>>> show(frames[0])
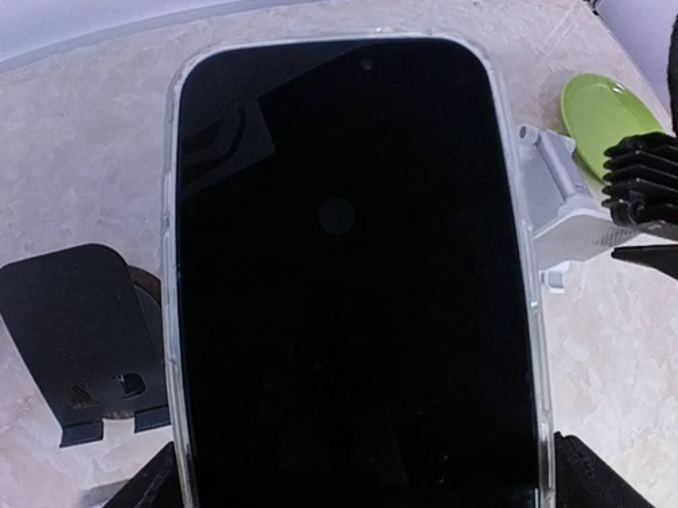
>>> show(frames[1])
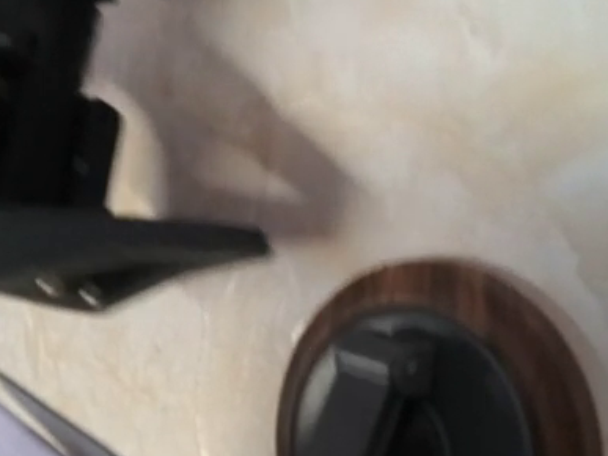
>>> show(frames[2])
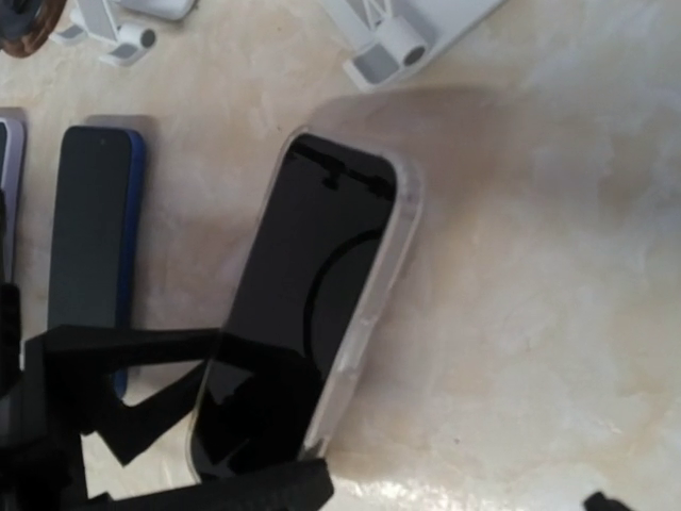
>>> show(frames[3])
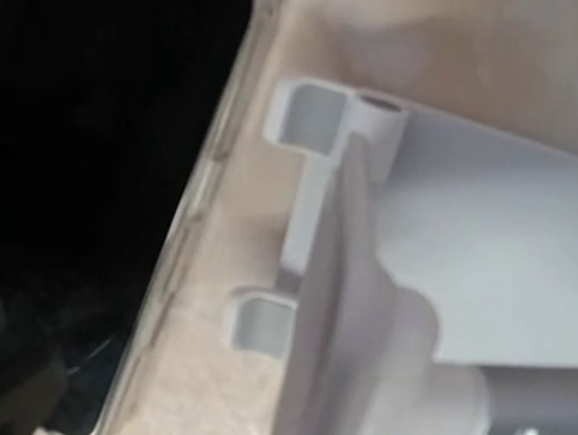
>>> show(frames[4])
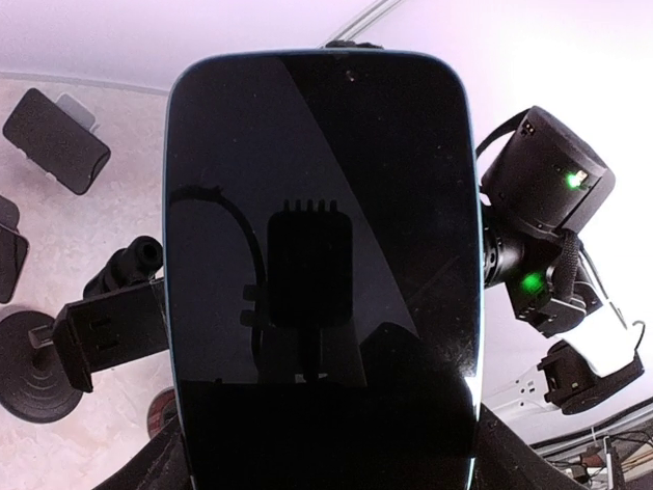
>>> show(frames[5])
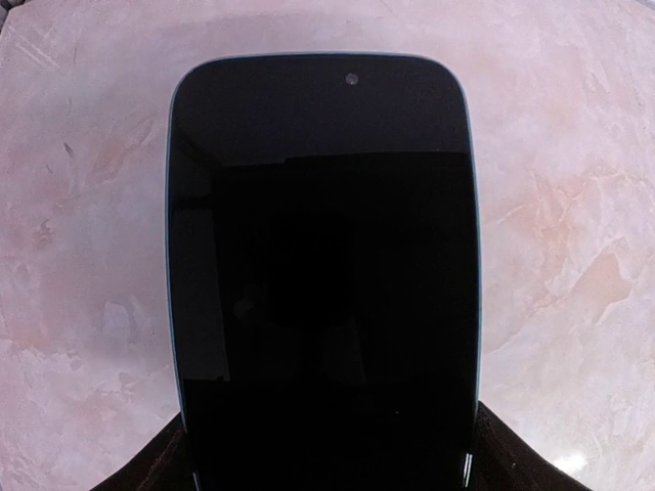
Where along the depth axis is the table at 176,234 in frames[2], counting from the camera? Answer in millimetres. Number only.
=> 254
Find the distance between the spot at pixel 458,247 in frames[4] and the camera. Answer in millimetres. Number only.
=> 76
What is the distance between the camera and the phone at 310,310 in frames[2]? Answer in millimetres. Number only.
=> 175
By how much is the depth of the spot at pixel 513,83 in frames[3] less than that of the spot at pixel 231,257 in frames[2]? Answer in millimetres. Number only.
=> 59
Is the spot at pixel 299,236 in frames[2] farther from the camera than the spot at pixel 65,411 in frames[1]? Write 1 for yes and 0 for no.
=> 0
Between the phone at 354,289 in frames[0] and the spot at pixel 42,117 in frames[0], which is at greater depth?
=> spot at pixel 42,117 in frames[0]
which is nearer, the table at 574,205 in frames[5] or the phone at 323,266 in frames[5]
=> phone
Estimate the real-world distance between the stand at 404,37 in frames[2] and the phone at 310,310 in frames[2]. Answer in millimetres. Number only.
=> 97
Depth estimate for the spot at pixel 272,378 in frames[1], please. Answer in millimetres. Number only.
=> 232
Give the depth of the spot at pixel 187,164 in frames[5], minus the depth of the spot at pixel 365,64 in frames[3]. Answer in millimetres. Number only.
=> -113
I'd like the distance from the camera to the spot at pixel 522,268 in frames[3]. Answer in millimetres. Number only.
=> 187
